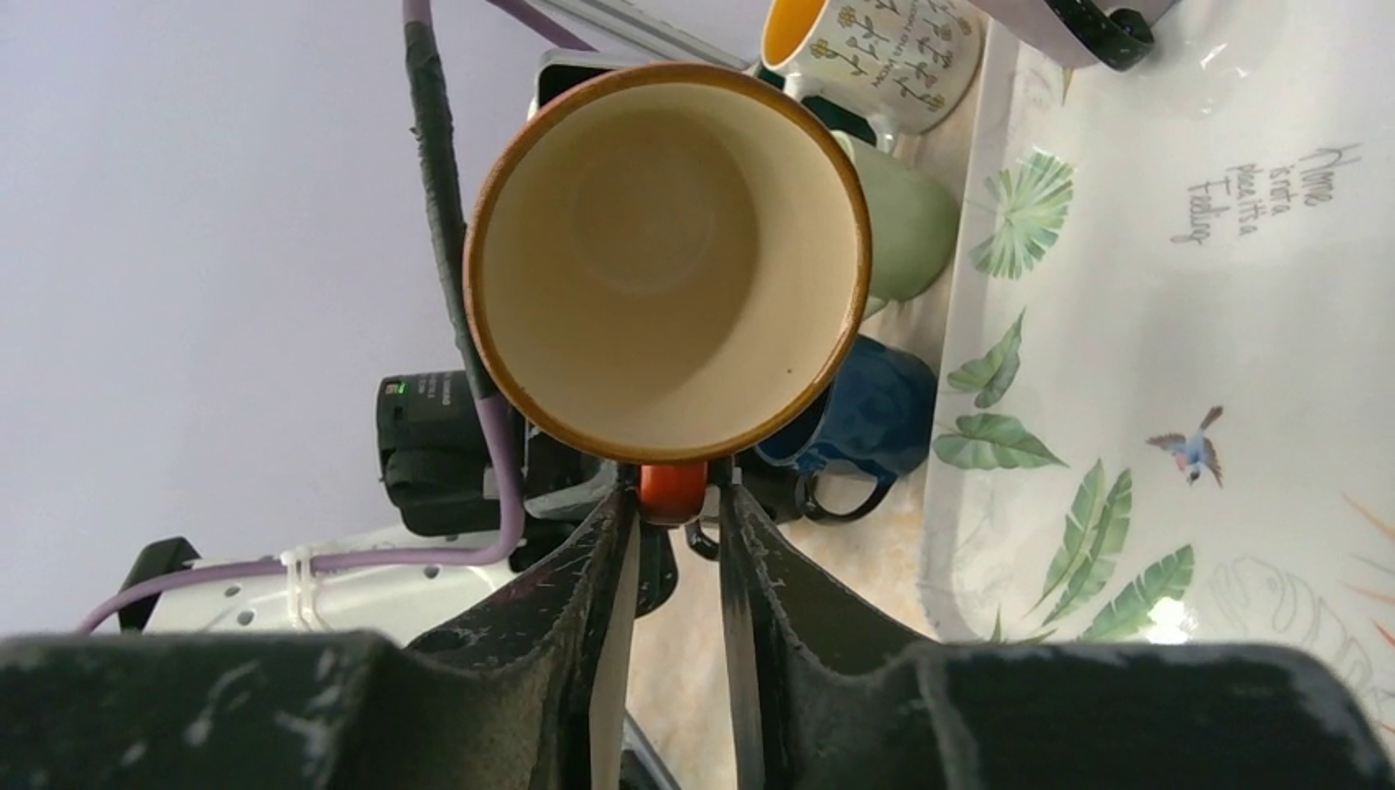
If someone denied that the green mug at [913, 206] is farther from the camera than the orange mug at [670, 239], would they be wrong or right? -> wrong
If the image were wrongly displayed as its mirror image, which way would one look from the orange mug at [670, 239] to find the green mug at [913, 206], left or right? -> left
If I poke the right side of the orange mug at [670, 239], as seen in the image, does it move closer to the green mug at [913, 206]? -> no
